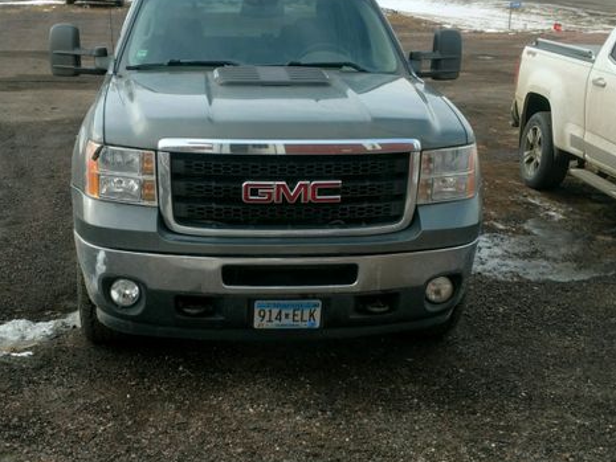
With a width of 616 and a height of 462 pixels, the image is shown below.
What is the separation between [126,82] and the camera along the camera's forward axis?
4805 mm

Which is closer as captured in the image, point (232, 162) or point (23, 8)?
point (232, 162)

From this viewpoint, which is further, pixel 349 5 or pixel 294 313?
pixel 349 5

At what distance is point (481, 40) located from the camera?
982 inches

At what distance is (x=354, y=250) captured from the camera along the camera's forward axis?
399cm

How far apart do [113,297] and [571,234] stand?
4.41m

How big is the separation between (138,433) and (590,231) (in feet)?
15.7

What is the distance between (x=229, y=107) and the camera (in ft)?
13.7

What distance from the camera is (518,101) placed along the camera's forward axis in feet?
29.0

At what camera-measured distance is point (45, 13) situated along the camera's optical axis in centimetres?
3181

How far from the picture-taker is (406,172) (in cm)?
414

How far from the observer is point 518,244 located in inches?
271

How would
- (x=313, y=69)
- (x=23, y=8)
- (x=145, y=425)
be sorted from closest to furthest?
1. (x=145, y=425)
2. (x=313, y=69)
3. (x=23, y=8)

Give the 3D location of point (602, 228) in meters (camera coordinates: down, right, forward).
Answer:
(-0.02, 2.44, 7.48)

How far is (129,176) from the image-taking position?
398 cm

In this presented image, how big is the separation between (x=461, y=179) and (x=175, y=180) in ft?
4.48

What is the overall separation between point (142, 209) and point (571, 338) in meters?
2.61

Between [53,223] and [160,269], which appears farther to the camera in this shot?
[53,223]

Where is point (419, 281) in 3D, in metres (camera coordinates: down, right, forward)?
(0.23, 0.51, 4.12)

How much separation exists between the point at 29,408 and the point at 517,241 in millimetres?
4211

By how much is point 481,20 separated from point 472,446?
30.3 m

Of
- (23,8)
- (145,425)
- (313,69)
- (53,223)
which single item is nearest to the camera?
(145,425)

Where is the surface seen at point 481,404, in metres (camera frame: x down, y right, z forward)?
(0.82, 0.82, 4.22)
